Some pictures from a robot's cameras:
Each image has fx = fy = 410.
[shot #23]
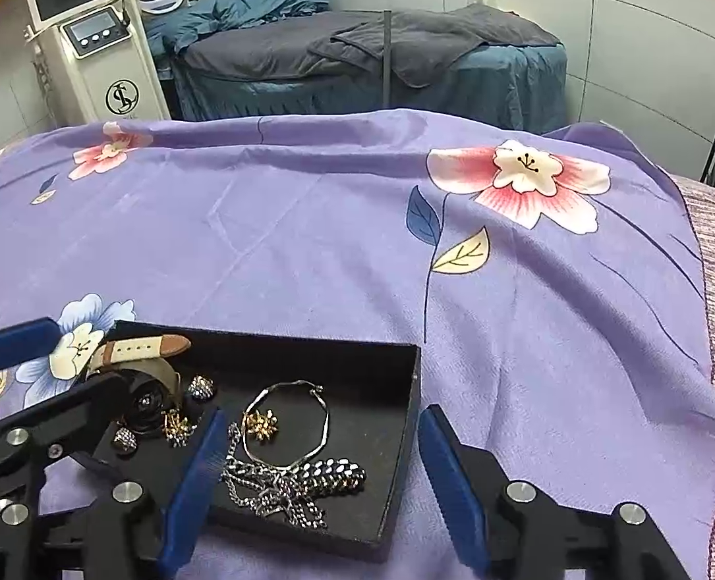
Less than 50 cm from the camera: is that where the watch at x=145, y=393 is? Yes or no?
yes
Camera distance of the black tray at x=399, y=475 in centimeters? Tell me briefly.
The camera is 14.5 cm from the black tray at x=399, y=475.
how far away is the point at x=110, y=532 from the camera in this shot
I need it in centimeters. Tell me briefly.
I'd estimate 5.5 cm.
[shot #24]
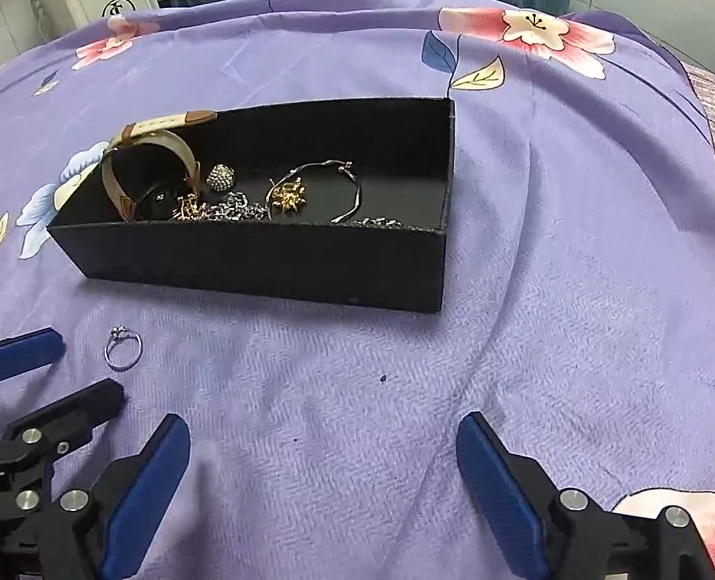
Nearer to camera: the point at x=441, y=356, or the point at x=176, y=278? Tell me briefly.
The point at x=441, y=356 is in front.
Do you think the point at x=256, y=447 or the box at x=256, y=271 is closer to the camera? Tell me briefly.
the point at x=256, y=447
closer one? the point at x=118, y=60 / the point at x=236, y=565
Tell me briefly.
the point at x=236, y=565
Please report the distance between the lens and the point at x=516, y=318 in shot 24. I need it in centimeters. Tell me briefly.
The depth is 13.3 cm.
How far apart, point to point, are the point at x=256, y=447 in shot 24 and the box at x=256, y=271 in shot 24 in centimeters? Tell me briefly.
I'd say 6.6 cm.
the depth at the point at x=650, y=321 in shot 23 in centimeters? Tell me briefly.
Close to 20.0 cm.
